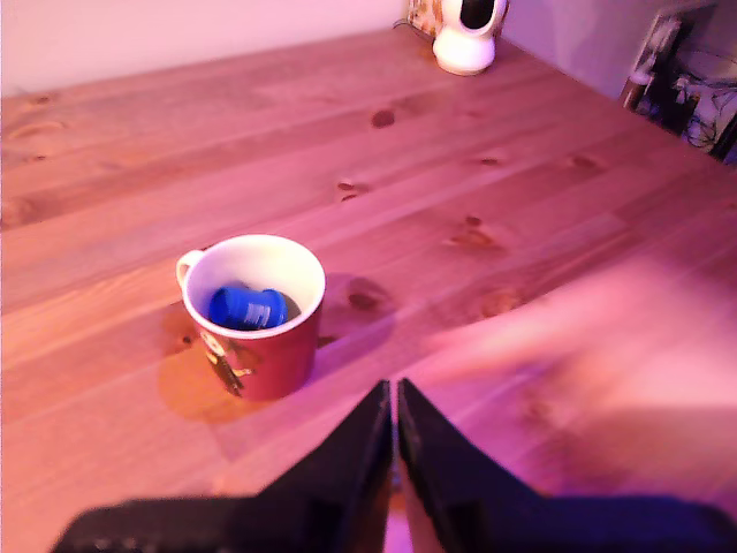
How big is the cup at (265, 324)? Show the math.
Actual size ≈ 10.7 cm
Edges: (237, 236), (288, 393)
Size in pixels = √((288 - 237)² + (393 - 236)²) = 165 px
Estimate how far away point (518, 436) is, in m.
0.344
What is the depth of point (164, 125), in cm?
55.9
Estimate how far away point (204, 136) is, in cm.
55.0
